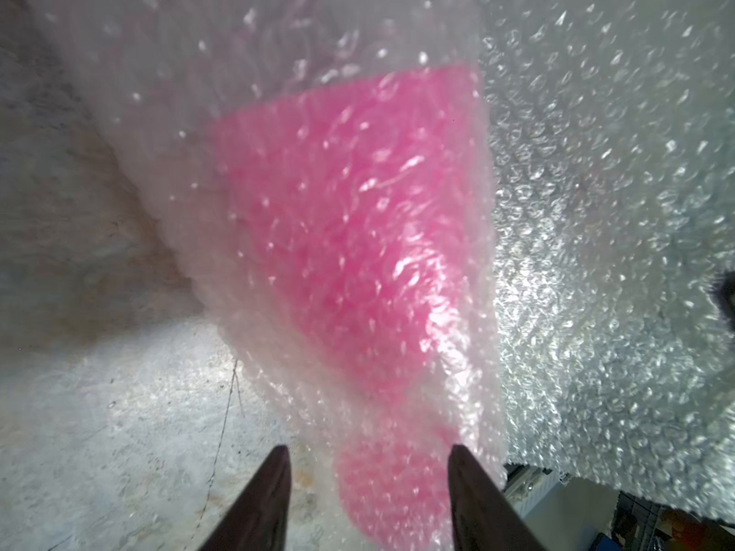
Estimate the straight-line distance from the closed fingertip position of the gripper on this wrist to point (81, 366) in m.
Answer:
0.108

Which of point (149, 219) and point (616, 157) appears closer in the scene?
point (149, 219)

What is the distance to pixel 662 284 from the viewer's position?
0.160 metres

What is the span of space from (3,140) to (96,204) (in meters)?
0.025

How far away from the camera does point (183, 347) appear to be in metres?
0.129

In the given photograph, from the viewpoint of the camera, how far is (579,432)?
0.187 meters

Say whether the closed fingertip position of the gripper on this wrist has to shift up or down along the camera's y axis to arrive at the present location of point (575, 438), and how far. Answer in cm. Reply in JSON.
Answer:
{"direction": "down", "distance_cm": 4.2}

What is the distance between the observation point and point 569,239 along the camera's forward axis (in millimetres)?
164

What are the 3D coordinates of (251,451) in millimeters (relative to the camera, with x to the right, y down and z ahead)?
(-59, 83, 156)

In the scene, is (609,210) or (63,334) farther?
(609,210)

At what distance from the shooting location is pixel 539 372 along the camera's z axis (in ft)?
0.613

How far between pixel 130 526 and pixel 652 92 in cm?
28.6

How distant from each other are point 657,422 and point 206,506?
0.242 metres

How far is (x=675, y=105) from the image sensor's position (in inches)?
5.28

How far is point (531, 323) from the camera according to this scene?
0.181m

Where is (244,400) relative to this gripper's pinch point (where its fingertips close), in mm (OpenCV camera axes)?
(-60, 5, 53)

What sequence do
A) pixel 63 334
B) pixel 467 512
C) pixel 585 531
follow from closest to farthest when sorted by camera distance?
pixel 467 512, pixel 63 334, pixel 585 531

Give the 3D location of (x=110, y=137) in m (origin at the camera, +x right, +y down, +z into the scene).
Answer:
(-0.085, -0.042, 0.102)

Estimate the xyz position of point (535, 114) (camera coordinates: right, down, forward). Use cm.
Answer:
(7.6, -6.8, 14.0)

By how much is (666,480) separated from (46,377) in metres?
0.295

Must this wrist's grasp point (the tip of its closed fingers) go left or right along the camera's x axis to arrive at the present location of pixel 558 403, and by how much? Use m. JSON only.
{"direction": "right", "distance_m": 0.117}

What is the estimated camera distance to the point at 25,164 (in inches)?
3.71

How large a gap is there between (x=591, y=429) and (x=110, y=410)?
0.246 metres

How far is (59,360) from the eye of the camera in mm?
108

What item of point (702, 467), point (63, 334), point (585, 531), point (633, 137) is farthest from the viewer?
point (585, 531)

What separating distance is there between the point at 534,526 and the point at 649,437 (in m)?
0.328
